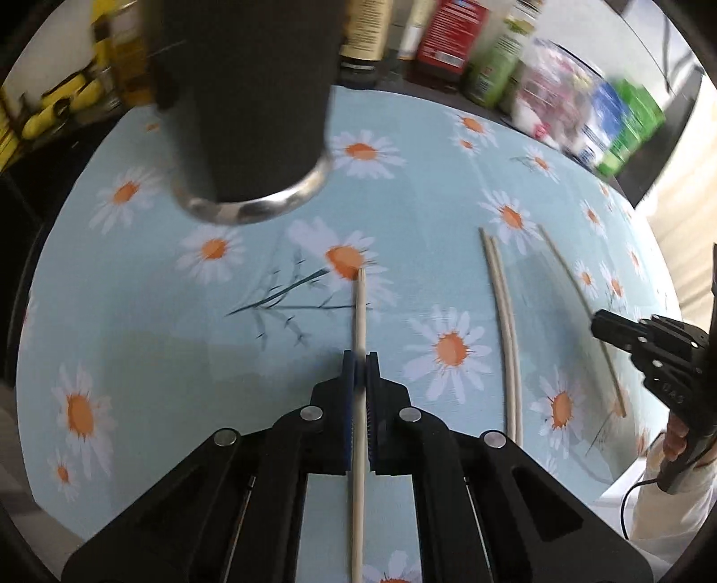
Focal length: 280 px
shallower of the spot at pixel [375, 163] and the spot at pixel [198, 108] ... spot at pixel [198, 108]
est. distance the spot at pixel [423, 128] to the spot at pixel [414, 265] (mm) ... 155
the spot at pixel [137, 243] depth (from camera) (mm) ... 128
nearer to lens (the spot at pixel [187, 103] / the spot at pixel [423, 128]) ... spot at pixel [187, 103]
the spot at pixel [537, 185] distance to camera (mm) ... 234
